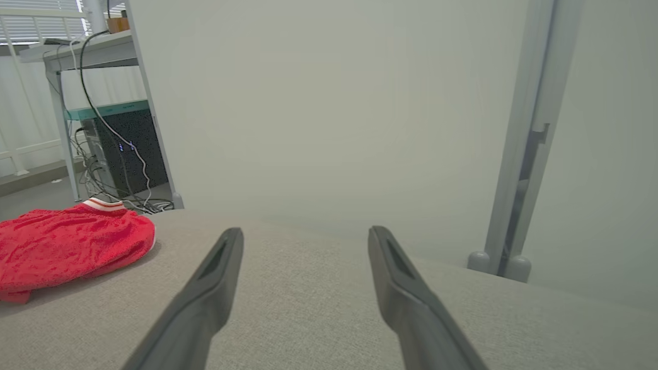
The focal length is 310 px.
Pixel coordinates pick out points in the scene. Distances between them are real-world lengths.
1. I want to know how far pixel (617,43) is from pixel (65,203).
Roughly 2115 millimeters in a straight line.
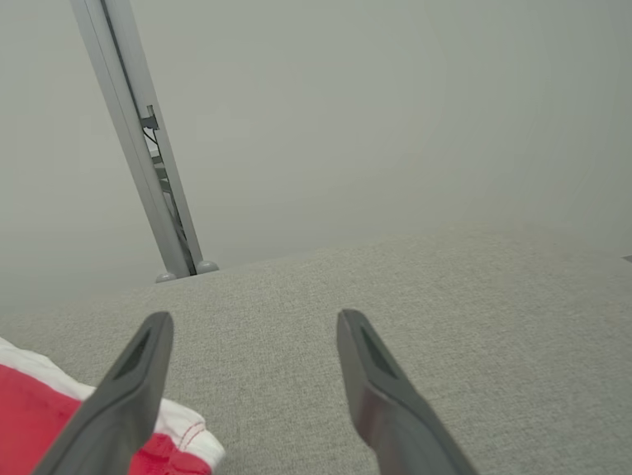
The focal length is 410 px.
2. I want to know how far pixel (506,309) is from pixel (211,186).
Roughly 489 millimeters in a straight line.
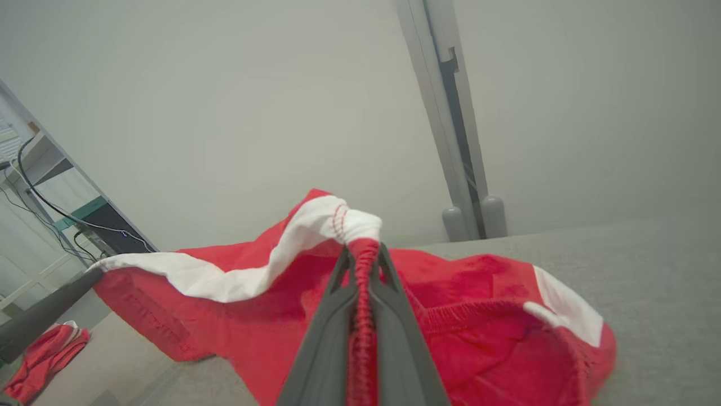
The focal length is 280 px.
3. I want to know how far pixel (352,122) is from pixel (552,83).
Roughly 309 millimeters in a straight line.
